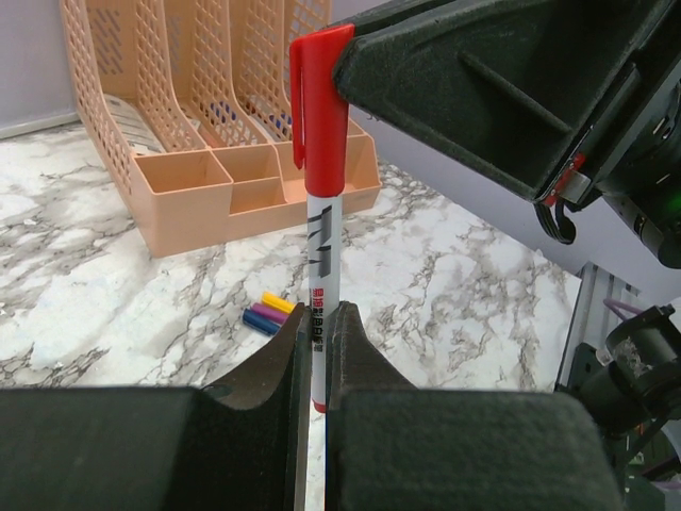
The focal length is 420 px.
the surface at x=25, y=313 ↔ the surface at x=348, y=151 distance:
43.1 cm.
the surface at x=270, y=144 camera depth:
51.3 cm.
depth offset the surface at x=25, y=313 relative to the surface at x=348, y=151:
-24.4 cm.
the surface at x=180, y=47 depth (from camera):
61.0 cm.
